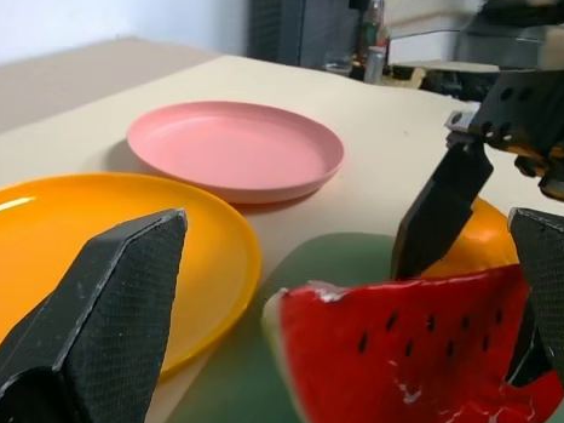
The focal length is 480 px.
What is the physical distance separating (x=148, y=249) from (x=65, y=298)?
0.75 inches

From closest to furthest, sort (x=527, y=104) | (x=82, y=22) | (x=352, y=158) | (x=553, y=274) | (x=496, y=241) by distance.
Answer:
1. (x=553, y=274)
2. (x=527, y=104)
3. (x=496, y=241)
4. (x=352, y=158)
5. (x=82, y=22)

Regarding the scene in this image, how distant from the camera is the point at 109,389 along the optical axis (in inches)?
2.73

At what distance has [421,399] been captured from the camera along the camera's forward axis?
6.78 inches

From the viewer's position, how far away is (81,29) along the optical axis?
785mm

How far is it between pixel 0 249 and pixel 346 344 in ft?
0.771

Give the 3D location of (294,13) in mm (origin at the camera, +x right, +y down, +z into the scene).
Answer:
(29, -449, 1057)

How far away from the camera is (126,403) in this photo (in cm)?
7.4

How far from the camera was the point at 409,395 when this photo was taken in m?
0.171

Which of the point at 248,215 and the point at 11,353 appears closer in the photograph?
the point at 11,353

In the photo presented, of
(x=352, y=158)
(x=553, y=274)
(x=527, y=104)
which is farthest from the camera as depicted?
(x=352, y=158)

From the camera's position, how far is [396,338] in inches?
6.60

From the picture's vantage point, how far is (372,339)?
16.5 centimetres

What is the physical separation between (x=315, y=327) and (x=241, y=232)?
158 mm

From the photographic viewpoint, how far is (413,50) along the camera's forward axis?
14.2cm

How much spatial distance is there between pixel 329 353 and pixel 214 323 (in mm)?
101

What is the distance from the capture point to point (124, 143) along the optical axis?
1.516 ft

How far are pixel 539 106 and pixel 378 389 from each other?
112 millimetres

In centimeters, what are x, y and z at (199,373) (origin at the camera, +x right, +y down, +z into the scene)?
(-3.8, 7.5, 22.8)

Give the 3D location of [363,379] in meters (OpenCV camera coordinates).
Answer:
(0.028, 0.057, 0.164)

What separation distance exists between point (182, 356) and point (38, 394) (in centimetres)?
16.6

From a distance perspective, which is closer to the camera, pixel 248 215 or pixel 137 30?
pixel 248 215

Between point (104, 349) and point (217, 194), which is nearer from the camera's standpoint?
point (104, 349)
